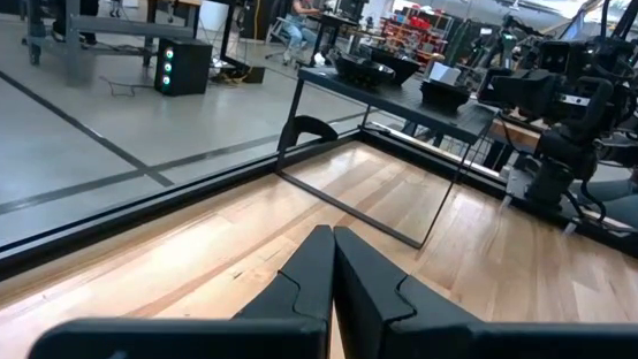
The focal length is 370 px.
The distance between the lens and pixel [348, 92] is 0.456 m.
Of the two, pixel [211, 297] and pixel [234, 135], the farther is pixel [234, 135].
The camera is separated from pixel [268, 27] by 4.426 m.
